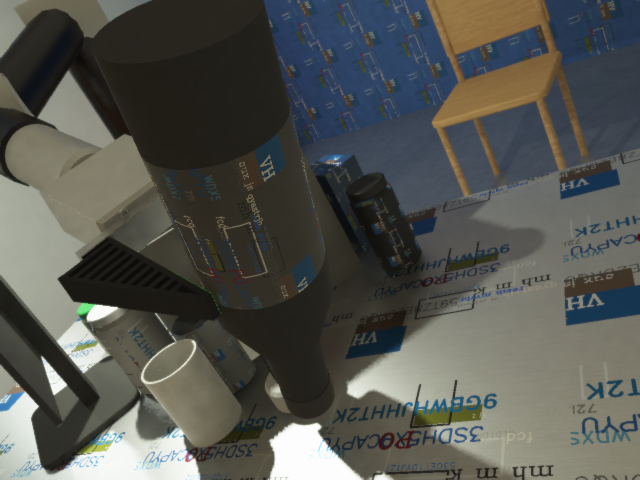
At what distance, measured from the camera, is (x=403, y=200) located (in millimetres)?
2921

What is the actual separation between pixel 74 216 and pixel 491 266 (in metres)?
0.590

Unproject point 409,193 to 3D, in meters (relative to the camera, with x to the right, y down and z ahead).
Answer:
(0.451, -0.234, 2.958)

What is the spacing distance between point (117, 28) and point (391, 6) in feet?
12.513

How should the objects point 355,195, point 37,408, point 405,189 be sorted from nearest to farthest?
point 355,195 < point 37,408 < point 405,189

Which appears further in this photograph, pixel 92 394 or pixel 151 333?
pixel 92 394

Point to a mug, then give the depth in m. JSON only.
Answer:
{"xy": [192, 393], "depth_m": 0.707}

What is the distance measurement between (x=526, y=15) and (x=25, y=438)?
2.165m

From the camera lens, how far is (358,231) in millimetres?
970

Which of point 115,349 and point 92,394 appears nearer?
point 115,349

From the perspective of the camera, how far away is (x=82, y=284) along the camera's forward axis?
276mm

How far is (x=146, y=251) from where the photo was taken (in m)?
0.801

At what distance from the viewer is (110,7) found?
4054 millimetres

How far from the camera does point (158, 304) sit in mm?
267

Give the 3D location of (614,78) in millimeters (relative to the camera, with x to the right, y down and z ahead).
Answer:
(1494, -819, 2978)

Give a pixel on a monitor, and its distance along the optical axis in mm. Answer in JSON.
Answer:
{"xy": [31, 375], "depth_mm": 725}

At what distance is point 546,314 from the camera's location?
65.4 cm

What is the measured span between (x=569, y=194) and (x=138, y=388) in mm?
708

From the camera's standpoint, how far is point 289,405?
0.338 m
